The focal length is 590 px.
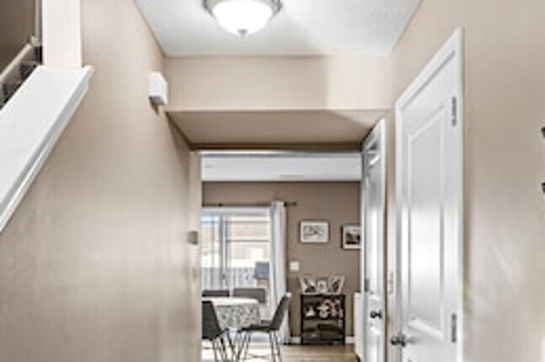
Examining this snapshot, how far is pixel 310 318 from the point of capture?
30.1 ft

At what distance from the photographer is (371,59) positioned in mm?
3717

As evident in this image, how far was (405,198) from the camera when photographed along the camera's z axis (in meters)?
3.08

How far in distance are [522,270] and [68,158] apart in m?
1.41

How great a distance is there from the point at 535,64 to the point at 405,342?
1.73m

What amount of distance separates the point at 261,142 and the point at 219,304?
351cm

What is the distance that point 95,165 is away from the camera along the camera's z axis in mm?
2209

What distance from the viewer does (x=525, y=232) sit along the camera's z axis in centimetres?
162

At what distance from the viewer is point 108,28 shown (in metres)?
2.47

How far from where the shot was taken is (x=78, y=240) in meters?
1.98

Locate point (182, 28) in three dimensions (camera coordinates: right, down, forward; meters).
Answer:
(-0.48, -0.79, 3.28)

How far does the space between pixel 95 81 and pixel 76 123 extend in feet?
0.96

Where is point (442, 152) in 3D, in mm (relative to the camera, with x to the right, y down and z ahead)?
(693, -102, 2458)

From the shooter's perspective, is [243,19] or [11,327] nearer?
[11,327]

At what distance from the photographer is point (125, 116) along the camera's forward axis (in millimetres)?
2693

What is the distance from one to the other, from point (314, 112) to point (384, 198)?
0.68 metres

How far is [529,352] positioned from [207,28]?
7.81 feet

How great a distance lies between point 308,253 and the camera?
31.7ft

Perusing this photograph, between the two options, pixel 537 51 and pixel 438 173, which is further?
pixel 438 173

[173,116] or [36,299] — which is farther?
[173,116]

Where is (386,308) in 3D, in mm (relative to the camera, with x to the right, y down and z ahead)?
(680, 773, 3480)

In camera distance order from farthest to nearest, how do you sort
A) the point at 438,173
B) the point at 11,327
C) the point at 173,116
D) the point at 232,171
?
the point at 232,171 → the point at 173,116 → the point at 438,173 → the point at 11,327

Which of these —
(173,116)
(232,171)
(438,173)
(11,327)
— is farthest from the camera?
(232,171)
